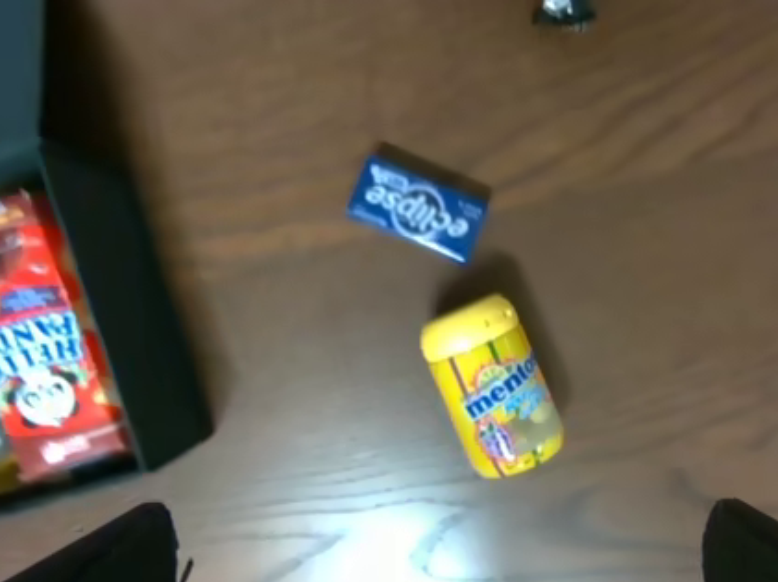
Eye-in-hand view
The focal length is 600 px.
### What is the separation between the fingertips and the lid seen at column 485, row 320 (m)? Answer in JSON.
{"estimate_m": 0.230}

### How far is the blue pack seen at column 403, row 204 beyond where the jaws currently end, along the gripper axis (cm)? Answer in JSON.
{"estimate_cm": 27.4}

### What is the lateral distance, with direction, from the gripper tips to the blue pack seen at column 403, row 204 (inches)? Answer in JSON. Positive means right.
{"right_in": -0.7}

